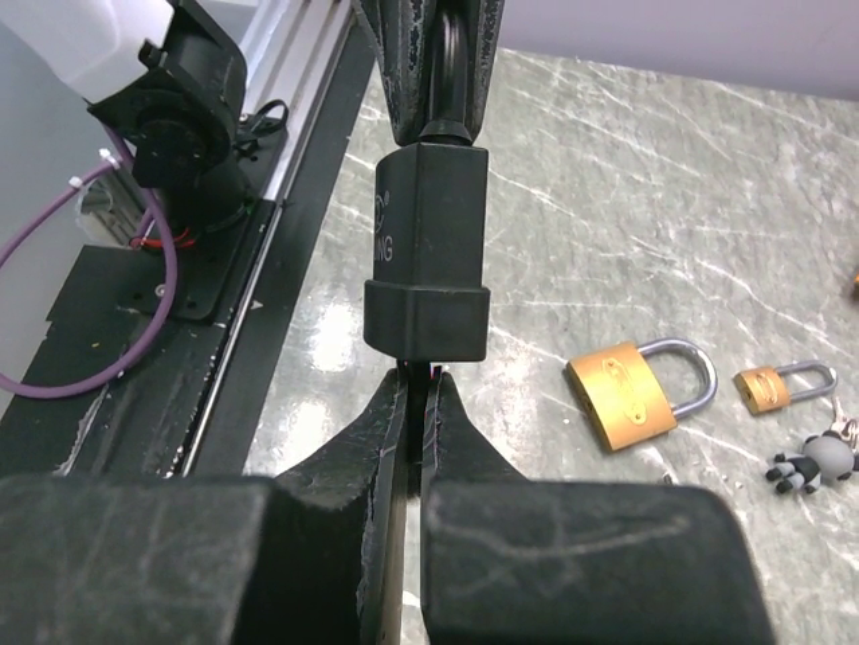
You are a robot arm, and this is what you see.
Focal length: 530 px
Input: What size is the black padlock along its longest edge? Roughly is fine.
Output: 5 centimeters
